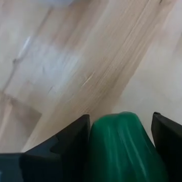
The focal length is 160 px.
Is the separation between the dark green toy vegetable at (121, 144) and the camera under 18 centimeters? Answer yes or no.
yes

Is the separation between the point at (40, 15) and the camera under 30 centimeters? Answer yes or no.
yes

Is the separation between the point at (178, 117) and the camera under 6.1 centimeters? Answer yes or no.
no

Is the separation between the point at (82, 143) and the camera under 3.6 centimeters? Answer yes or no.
no

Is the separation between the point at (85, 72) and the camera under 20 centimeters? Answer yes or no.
yes

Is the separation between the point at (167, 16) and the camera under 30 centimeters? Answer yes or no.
yes

